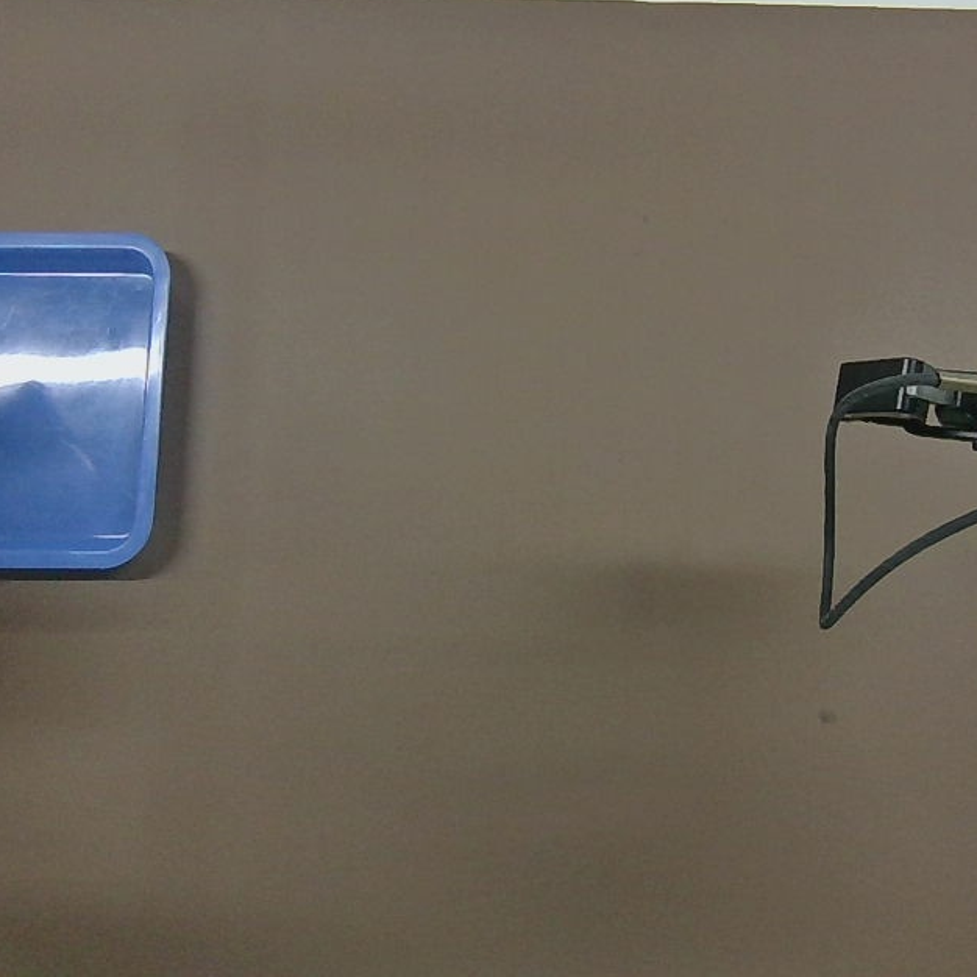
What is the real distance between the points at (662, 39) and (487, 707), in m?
0.583
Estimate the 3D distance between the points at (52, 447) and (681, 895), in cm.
61.4
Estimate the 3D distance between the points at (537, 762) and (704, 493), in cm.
25.0
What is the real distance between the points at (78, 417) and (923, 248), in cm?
71.0
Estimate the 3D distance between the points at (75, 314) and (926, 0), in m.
0.773
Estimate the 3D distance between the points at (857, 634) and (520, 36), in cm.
58.1
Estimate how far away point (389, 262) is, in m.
0.898
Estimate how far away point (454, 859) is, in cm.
82.5
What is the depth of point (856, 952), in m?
0.824
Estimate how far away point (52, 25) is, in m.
0.927
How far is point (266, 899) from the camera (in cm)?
82.0
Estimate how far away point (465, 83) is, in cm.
92.7
